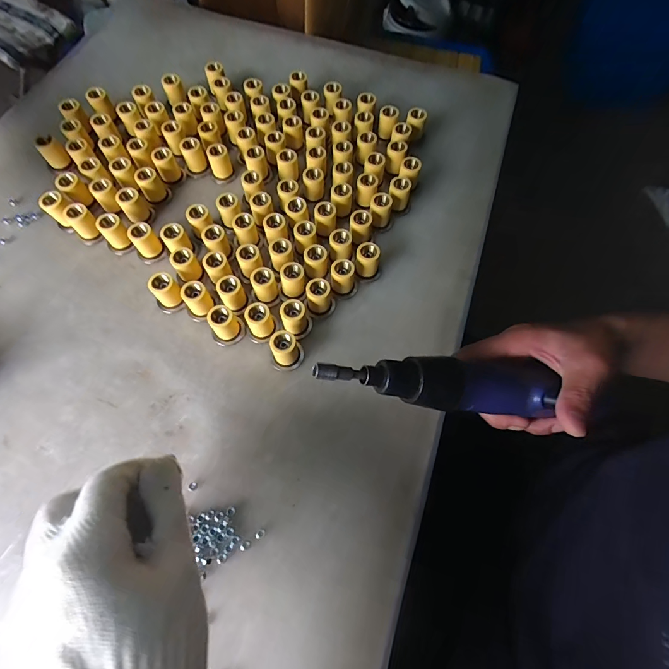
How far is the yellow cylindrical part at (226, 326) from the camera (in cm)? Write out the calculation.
Opposite edges: (212, 308), (235, 340)
Real span ≈ 3.6 cm
Apparent span = √((235 − 212)² + (340 − 308)²) = 39 px
Focal length ≈ 360 px
Distance = focal length × real span / apparent span = 360 × 3.6 / 39 = 33.2 cm
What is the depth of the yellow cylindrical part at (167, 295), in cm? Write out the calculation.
Opposite edges: (155, 273), (177, 309)
Real span ≈ 3.9 cm
Apparent span = √((177 − 155)² + (309 − 273)²) = 42 px
Distance = focal length × real span / apparent span = 360 × 3.9 / 42 = 33.4 cm
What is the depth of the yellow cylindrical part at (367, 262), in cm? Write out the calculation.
Opposite edges: (369, 242), (365, 279)
Real span ≈ 3.7 cm
Apparent span = √((369 − 365)² + (279 − 242)²) = 37 px
Distance = focal length × real span / apparent span = 360 × 3.7 / 37 = 36.0 cm
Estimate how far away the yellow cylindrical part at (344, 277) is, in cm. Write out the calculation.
Opposite edges: (342, 259), (342, 295)
Real span ≈ 3.5 cm
Apparent span = 295 − 259 = 36 px
Distance = focal length × real span / apparent span = 360 × 3.5 / 36 = 35.0 cm
